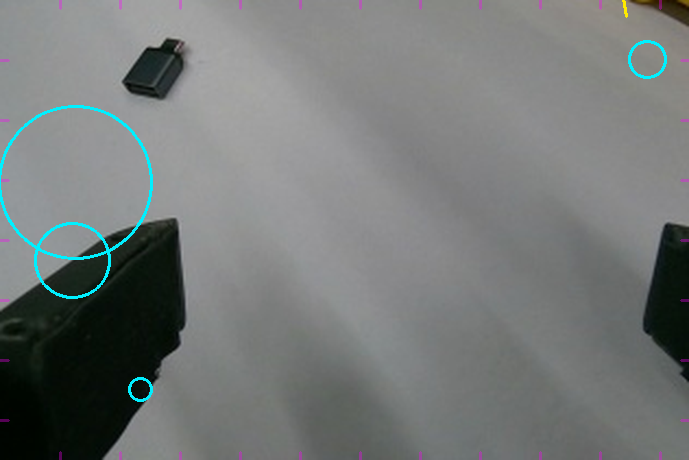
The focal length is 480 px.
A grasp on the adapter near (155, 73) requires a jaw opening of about 1.5 cm.
